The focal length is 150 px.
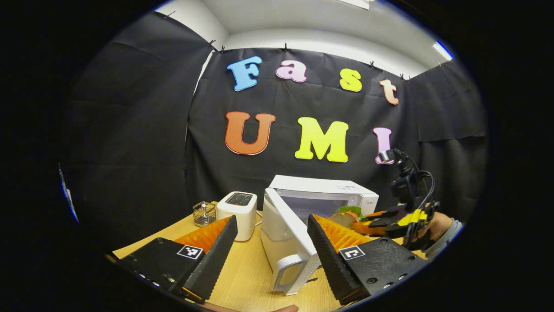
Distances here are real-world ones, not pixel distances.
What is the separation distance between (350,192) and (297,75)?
0.868 m

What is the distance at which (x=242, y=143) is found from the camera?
0.821 meters

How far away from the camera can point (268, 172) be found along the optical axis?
824mm

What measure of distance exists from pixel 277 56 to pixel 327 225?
3.785ft

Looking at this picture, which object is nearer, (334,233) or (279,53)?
(334,233)

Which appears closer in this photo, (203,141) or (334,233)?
(334,233)

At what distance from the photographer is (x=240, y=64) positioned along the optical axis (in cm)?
83.1

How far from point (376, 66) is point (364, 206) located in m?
1.281

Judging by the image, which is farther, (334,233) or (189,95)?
(189,95)

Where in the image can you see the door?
(286, 244)

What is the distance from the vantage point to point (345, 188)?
1.597ft

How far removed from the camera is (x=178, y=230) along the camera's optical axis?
369mm

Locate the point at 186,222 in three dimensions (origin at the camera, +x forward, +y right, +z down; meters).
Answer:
(0.447, -0.369, 0.308)

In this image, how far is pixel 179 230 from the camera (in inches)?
14.81

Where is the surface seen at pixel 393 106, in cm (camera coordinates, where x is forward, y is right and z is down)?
(76.8, 88.9, -42.6)

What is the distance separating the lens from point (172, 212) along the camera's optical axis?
0.675m

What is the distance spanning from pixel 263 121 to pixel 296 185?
50.8cm

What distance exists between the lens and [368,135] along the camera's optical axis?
32.06 inches
